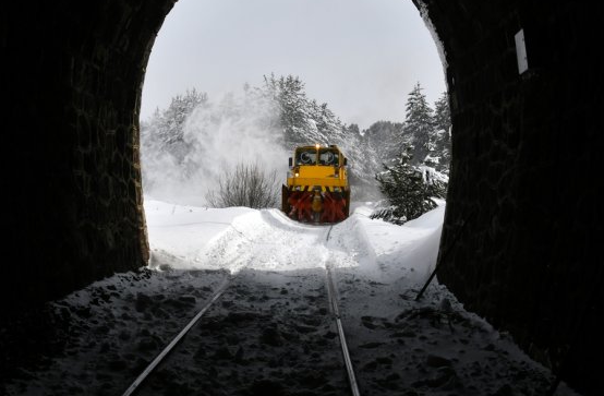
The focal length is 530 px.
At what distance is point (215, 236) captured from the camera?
11.7 meters

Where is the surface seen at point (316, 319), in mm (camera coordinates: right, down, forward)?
(160, 1330, 5877)

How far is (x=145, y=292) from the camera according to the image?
6719 millimetres

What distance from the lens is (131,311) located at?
5904 mm

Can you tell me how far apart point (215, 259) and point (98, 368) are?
599 cm

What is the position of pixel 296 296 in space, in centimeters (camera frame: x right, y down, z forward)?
(-8, 129, 701)

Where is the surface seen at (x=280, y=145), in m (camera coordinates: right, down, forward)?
(-2.09, -5.14, 51.76)

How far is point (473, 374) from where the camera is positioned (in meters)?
4.44

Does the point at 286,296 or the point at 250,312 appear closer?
the point at 250,312

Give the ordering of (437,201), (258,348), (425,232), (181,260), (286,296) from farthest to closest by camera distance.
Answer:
(437,201)
(425,232)
(181,260)
(286,296)
(258,348)

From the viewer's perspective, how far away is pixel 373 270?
942 cm

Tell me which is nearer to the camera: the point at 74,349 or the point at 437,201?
the point at 74,349

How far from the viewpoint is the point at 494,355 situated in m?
4.84

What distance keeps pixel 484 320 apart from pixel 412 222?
349 inches

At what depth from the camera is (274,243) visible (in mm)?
13191

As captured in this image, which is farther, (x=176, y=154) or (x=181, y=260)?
(x=176, y=154)

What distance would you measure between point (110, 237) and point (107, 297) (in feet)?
4.11

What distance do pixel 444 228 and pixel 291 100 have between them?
4667 cm

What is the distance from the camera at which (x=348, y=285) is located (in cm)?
788

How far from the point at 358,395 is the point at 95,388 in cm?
191

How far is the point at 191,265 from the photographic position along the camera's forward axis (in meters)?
9.11

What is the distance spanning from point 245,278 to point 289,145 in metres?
44.1

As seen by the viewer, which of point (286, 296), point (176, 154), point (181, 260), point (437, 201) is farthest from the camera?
point (176, 154)
